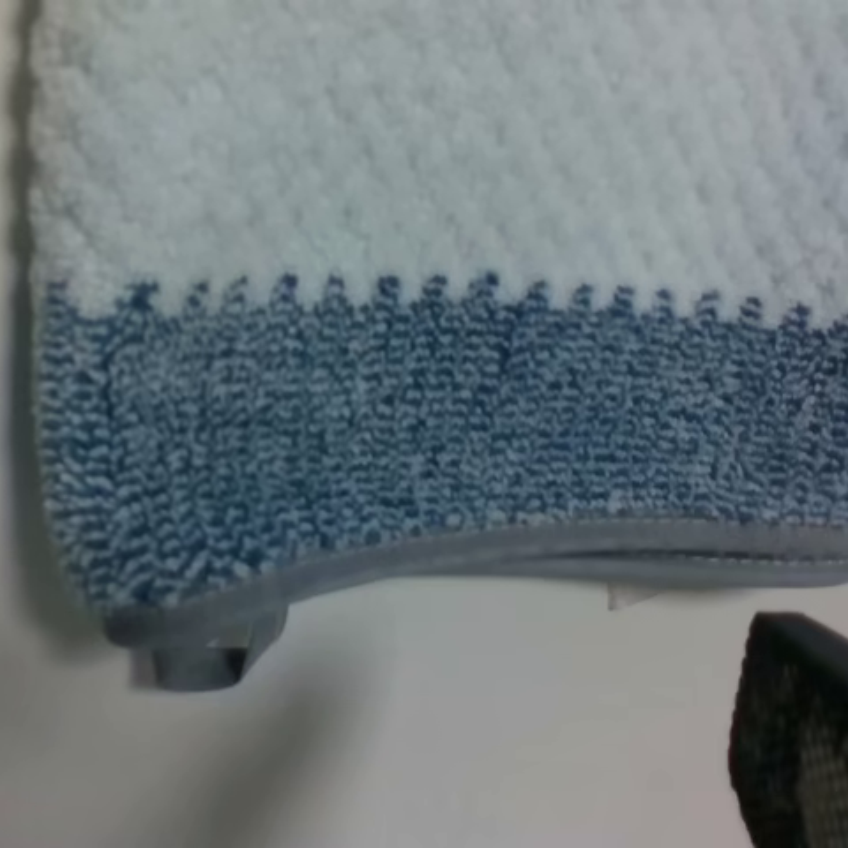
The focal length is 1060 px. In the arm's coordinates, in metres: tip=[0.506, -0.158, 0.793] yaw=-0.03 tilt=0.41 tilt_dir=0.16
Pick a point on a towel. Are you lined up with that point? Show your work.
Towel: at (421, 287)
Going straight down, the gripper lands at: (217, 577)
Offset right in the picture: about 0.038 m
Offset up in the picture: about 0.036 m
Picture right, in the arm's axes = (cos(yaw), sin(yaw)) = (cos(-0.03), sin(-0.03)) = (1.000, -0.030)
Picture up, in the arm's axes = (-sin(yaw), cos(yaw)) = (0.030, 1.000)
Move = offset right * picture right + offset up * picture up = 0.038 * (1.000, -0.030) + 0.036 * (0.030, 1.000) = (0.039, 0.035) m
New position = tip + move = (0.506, -0.158) + (0.039, 0.035) = (0.545, -0.123) m
Length of the move = sqrt(0.039^2 + 0.035^2) = 0.052 m
Lined up (within 0.02 m)? 0.052 >= 0.02, so no
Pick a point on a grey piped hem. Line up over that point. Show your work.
Grey piped hem: at (696, 555)
Going straight down, the gripper lands at: (217, 577)
Offset right in the picture: about 0.097 m
Offset up in the picture: about -0.018 m, after correcting for the viewing angle (in raw pixels, the point is above the landing spot)
Picture right, in the arm's axes = (cos(yaw), sin(yaw)) = (cos(-0.03), sin(-0.03)) = (1.000, -0.030)
Picture up, in the arm's axes = (-sin(yaw), cos(yaw)) = (0.030, 1.000)
Move = offset right * picture right + offset up * picture up = 0.097 * (1.000, -0.030) + (-0.018) * (0.030, 1.000) = (0.096, -0.021) m
New position = tip + move = (0.506, -0.158) + (0.096, -0.021) = (0.602, -0.179) m
Length of the move = sqrt(0.096^2 + (-0.021)^2) = 0.098 m
Lined up to begin with (within 0.02 m)? 0.098 >= 0.02, so no
